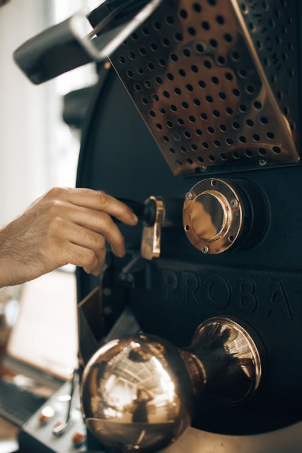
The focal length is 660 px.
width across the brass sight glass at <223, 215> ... 111 mm
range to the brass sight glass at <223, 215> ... 860 mm
